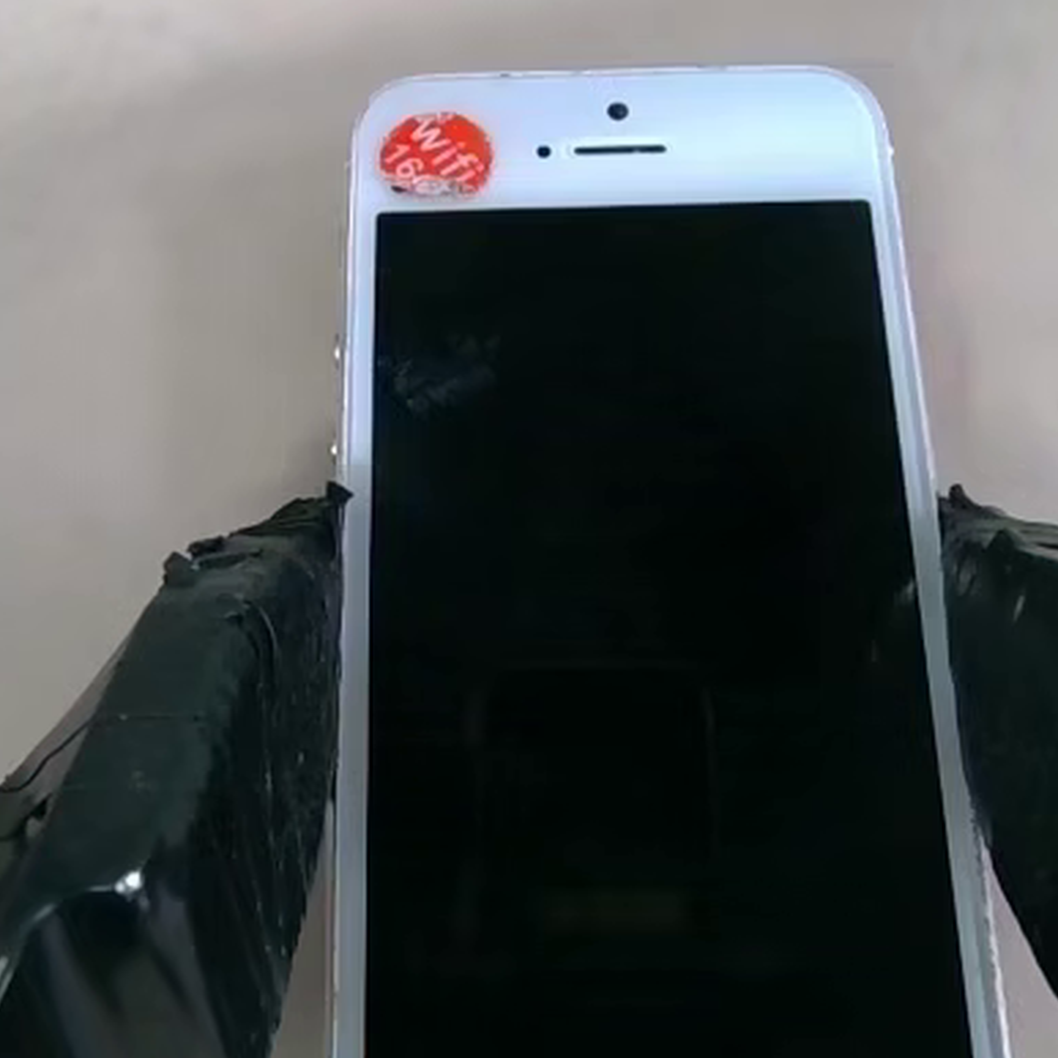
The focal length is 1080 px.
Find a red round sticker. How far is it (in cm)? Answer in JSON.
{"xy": [438, 151], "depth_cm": 11.1}
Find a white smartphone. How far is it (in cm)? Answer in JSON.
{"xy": [657, 867], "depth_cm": 9.0}
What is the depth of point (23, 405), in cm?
11.2
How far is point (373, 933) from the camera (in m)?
0.089
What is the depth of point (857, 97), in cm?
11.2
